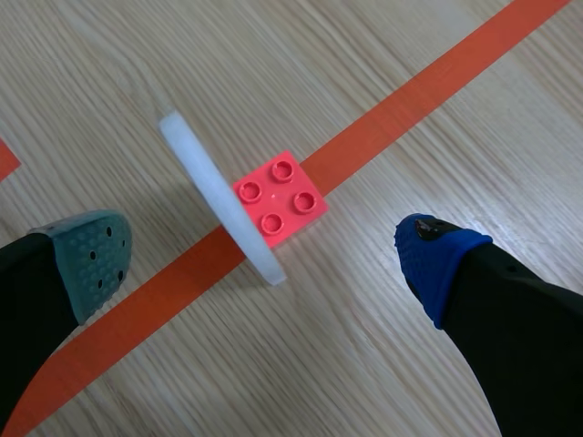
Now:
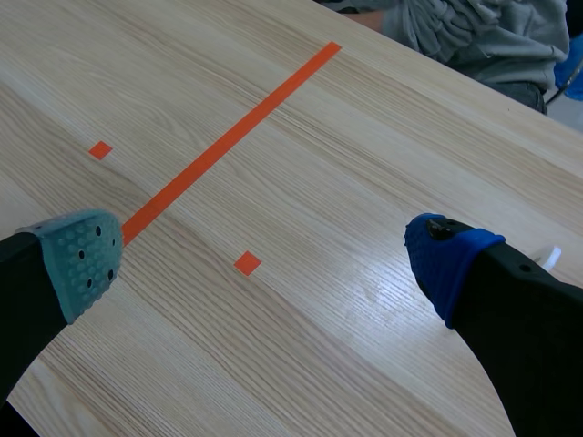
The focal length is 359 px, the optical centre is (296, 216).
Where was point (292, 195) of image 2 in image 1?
[416, 391]
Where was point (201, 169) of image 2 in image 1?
[212, 270]
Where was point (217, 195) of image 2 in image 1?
[237, 353]
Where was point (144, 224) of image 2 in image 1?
[55, 399]
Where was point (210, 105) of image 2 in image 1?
[265, 82]
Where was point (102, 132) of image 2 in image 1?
[4, 112]
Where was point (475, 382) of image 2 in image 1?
out of view
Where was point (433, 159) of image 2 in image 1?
out of view
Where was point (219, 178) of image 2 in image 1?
[251, 306]
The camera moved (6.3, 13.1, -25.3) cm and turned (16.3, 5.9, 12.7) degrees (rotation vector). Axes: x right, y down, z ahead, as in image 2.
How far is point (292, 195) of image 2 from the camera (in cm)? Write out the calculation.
In image 1: (416, 391)
Lens distortion: small
Without the rotation = (416, 391) rotated by (-16.3, -5.9, -12.7) degrees = (448, 496)
Shift in y = 496 - 195 = 301 px
Pixels from centre = 496 - 216 = 280 px
Depth = (focal length * move down - pixels from centre * move ahead) / shift = (359 * 13.1 - 280 * (-25.3)) / 301 = (4702.9 - (-7084)) / 301 = 11786.9 / 301 = 39.2 cm
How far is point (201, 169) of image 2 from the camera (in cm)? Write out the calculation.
In image 1: (212, 270)
Lens distortion: small
Without the rotation = (212, 270) rotated by (-16.3, -5.9, -12.7) degrees = (190, 410)
Shift in y = 410 - 169 = 241 px
Pixels from centre = 410 - 216 = 194 px
Depth = (focal length * move down - pixels from centre * move ahead) / shift = (359 * 13.1 - 194 * (-25.3)) / 241 = (4702.9 - (-4908.2)) / 241 = 9611.1 / 241 = 39.9 cm
